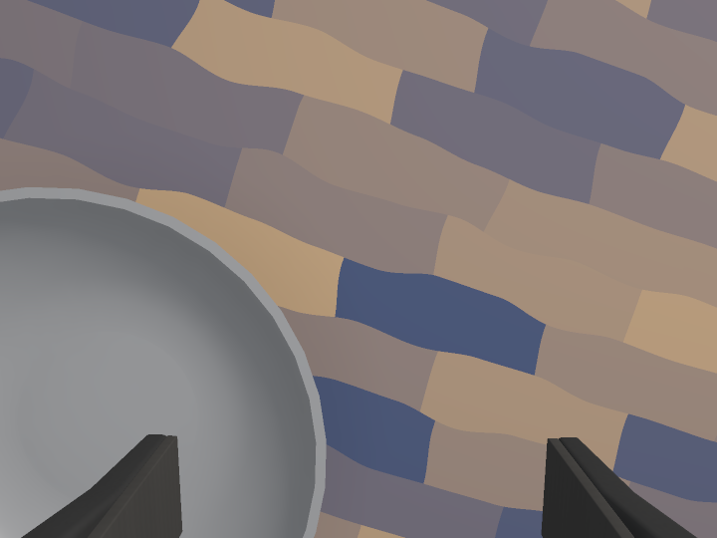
distance from camera to the spot at pixel (487, 1)?
1) 107 millimeters
2) 189 millimeters
2)
Judging from the image, how far is the spot at pixel (75, 326) from the bowl at (143, 362)?
1) 12 millimeters
2) 27 millimeters
2)
What's the camera depth reading for the bowl at (143, 362)?
1) 184 millimeters
2) 289 millimeters
1)
distance from camera to the spot at pixel (573, 277)?
1) 93 millimeters
2) 196 millimeters
3) 412 millimeters
4) 869 millimeters
2)
So how far away from us is the spot at pixel (126, 355) in this picture?
1) 401 millimeters
2) 184 millimeters
2)
What's the range from the camera to the spot at pixel (244, 191)?
1) 105 millimeters
2) 188 millimeters
2)
